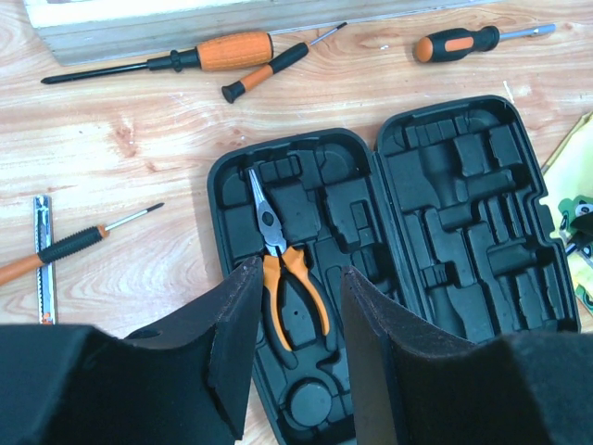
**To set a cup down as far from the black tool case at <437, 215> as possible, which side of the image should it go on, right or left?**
left

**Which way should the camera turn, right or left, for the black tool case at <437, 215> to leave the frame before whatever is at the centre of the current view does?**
left

